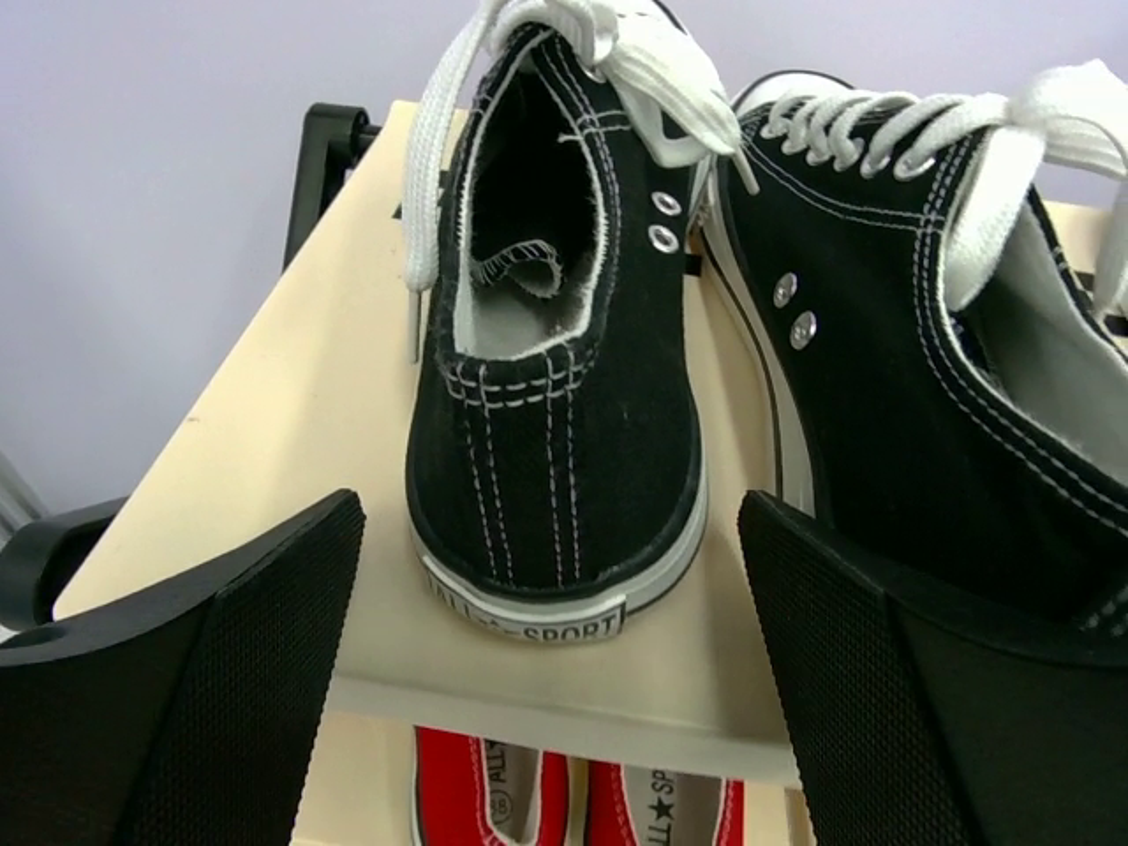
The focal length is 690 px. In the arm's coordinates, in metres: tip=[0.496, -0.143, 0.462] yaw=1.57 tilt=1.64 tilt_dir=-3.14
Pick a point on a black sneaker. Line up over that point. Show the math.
Black sneaker: pixel (557, 466)
Where the gripper would land: (519, 753)
Offset right in the picture ≈ -0.002 m
Offset up in the picture ≈ -0.025 m (as if seen from straight overhead; perspective puts the point's pixel above the landing spot)
Picture right, in the arm's axes = (cos(yaw), sin(yaw)) = (cos(1.57), sin(1.57)) = (0.001, 1.000)
Picture up, in the arm's axes = (-sin(yaw), cos(yaw)) = (-1.000, 0.001)
Move = offset right × picture right + offset up × picture up = -0.002 × (0.001, 1.000) + (-0.025) × (-1.000, 0.001) = (0.025, -0.002) m
Target = tip + move = (0.496, -0.143) + (0.025, -0.002) = (0.521, -0.145) m
Length of the move = √(0.025² + (-0.002)²) = 0.025 m
Lined up to begin with (within 0.02 m)? 0.025 ≥ 0.02, so no
